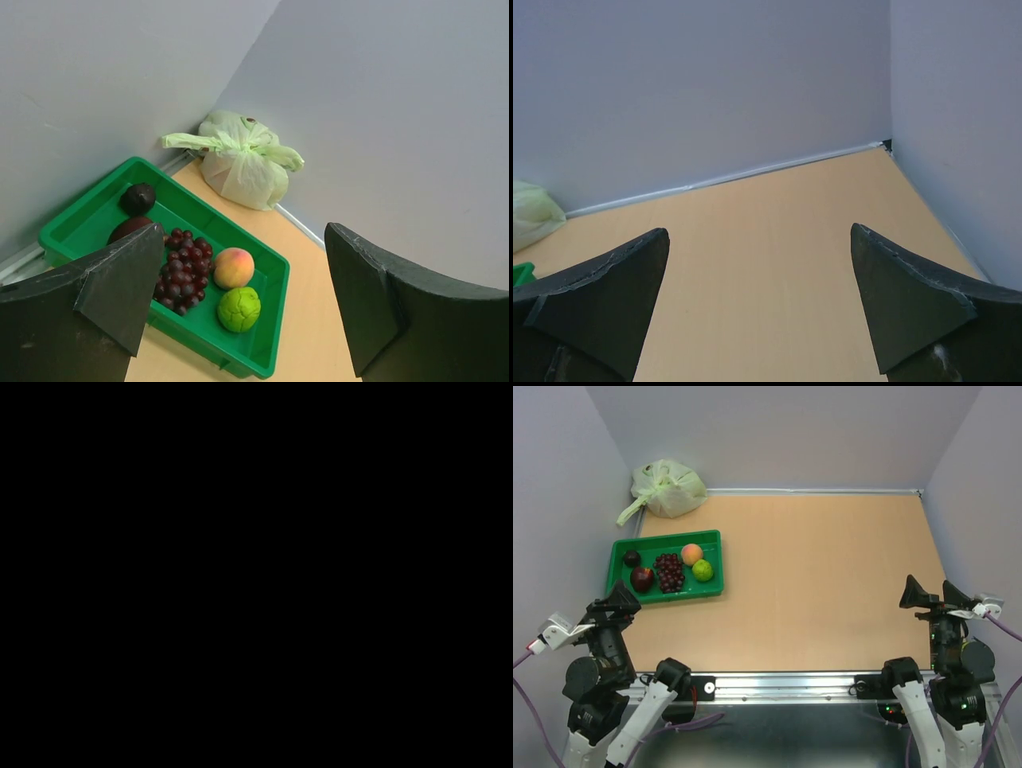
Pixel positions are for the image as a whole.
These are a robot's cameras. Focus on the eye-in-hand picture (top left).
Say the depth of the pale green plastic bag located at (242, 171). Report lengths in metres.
~0.707m

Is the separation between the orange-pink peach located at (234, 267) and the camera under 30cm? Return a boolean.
False

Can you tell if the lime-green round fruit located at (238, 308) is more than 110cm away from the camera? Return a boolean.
False

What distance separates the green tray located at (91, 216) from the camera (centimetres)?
~50.2cm

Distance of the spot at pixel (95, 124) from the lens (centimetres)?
~38.9cm

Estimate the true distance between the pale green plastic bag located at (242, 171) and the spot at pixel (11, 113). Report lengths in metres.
~0.478m

